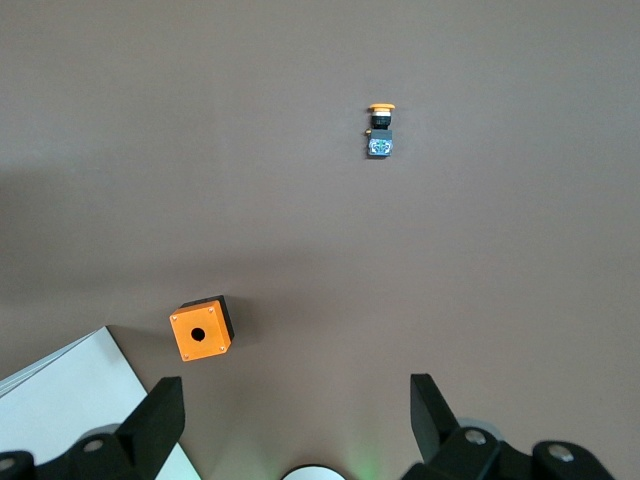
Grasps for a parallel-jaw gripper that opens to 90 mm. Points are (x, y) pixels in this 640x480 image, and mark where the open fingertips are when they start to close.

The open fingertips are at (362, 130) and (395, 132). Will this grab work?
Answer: Yes

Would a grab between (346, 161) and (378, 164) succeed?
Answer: No

